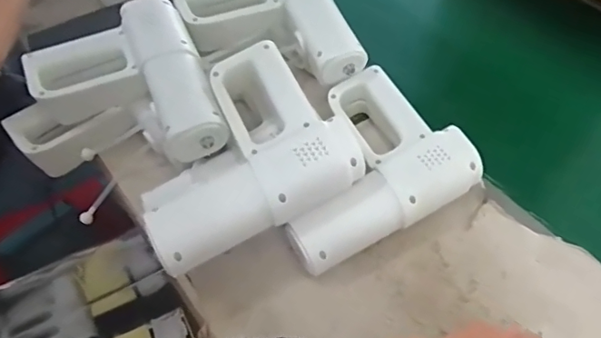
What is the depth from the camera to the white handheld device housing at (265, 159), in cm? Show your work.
Edges: (147, 233), (351, 131)
Actual size across the line of sight ≈ 23.1 cm
Apparent size = √((351 - 147)² + (233 - 131)²) = 228 px
Focal length ≈ 510 px
Depth = focal length · actual size / apparent size = 510 · 23.1 / 228 = 51.7 cm
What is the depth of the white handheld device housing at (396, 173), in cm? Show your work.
Edges: (287, 235), (467, 137)
Actual size across the line of sight ≈ 22.8 cm
Apparent size = √((467 - 287)² + (235 - 137)²) = 205 px
Depth = focal length · actual size / apparent size = 510 · 22.8 / 205 = 56.7 cm
